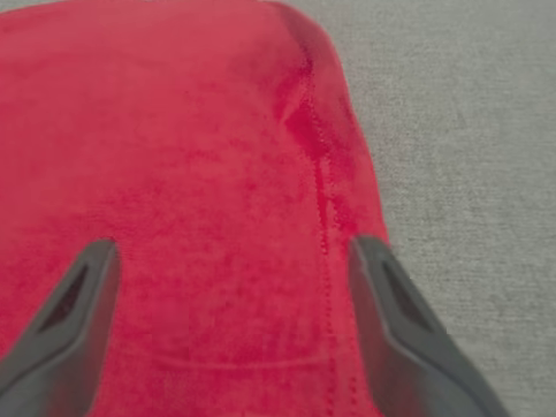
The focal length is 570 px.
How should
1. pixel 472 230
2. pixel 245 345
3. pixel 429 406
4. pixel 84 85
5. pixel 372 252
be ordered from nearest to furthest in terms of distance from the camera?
pixel 429 406, pixel 372 252, pixel 245 345, pixel 472 230, pixel 84 85

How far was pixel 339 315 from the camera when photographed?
134 millimetres

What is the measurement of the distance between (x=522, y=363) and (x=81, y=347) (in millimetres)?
97

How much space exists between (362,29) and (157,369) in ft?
0.538

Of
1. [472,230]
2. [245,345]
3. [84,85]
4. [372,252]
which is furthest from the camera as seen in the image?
[84,85]

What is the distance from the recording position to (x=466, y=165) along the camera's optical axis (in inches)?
6.77

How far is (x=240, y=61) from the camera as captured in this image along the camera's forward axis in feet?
0.571

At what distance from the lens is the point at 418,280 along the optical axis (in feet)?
0.468

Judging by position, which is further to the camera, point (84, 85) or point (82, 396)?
point (84, 85)

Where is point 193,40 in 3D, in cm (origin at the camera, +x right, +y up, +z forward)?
(-2.7, 5.4, 18.1)

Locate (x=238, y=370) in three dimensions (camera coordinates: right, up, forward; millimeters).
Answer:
(-9, -35, 122)

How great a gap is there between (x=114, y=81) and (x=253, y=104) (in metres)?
0.046

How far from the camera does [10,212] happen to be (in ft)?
0.484

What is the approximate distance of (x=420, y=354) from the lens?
80 millimetres

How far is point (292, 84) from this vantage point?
0.179 metres

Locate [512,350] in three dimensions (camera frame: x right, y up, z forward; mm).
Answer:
(52, -32, 131)

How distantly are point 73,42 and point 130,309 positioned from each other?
112 mm

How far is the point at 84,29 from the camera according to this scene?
19.8cm

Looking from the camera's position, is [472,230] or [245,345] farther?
[472,230]

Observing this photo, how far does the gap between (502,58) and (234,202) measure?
5.00 inches

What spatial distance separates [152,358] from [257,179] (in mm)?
54

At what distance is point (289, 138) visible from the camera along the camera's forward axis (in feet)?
0.552

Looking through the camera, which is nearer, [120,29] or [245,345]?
[245,345]
